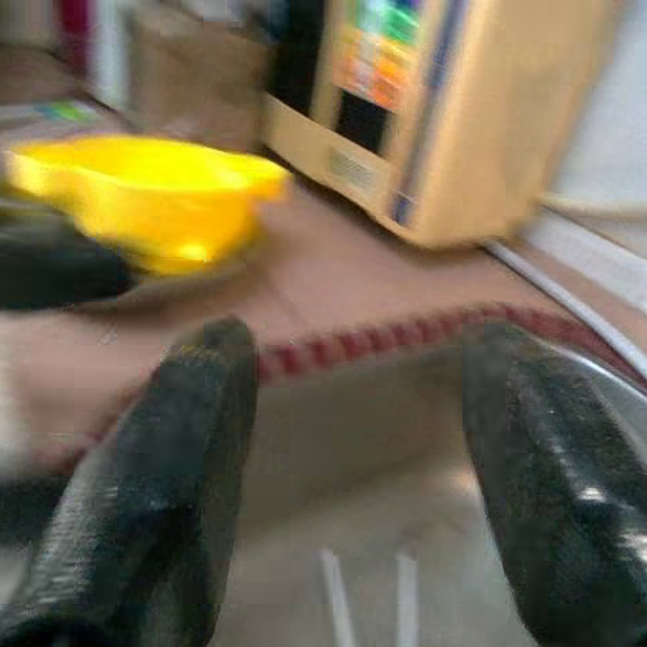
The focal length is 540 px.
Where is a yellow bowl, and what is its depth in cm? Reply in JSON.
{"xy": [173, 201], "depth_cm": 27.0}
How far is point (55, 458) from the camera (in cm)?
19.9
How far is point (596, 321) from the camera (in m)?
0.364
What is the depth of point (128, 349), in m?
0.258
